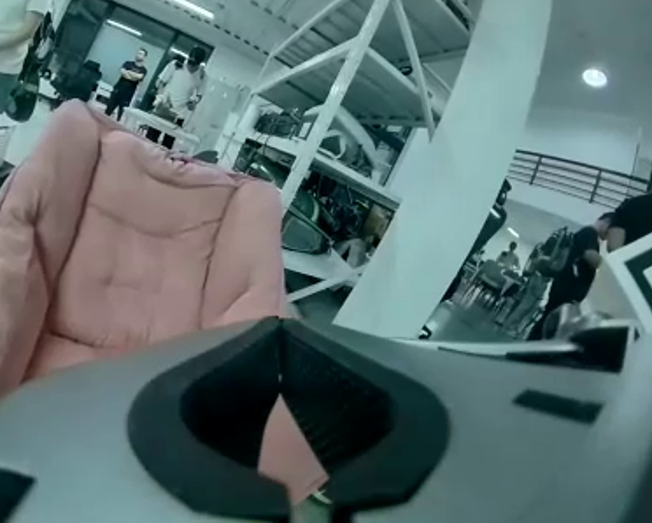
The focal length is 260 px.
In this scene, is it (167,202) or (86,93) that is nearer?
(167,202)

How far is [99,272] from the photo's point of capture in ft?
1.575

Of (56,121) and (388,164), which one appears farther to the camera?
(388,164)

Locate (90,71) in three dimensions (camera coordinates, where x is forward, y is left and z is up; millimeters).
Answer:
(2641, 4054, 3092)

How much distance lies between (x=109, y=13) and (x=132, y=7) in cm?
48.3

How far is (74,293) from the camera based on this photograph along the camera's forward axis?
0.430 metres

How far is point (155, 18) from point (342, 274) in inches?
218.08

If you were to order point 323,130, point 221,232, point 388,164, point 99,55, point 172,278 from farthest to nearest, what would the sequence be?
point 388,164 → point 99,55 → point 323,130 → point 221,232 → point 172,278

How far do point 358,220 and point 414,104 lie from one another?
10.465 ft

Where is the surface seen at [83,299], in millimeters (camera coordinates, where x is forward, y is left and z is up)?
(445, 512, -116)

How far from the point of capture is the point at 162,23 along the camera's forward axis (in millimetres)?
2906

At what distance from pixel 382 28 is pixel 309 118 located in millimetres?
754

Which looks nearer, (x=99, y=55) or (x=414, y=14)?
(x=414, y=14)

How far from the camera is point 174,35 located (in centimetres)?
312.2

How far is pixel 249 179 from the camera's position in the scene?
74.8cm

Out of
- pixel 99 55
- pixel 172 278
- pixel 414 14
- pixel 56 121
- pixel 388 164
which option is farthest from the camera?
pixel 388 164

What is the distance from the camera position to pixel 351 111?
1.587m

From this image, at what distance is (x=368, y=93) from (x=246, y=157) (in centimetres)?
134.9

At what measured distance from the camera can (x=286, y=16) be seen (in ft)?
9.404

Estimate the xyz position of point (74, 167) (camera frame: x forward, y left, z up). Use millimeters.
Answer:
(384, 532, 169)

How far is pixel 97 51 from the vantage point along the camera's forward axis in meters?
2.657

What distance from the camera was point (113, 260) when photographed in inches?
19.94

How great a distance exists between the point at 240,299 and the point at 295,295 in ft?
1.561
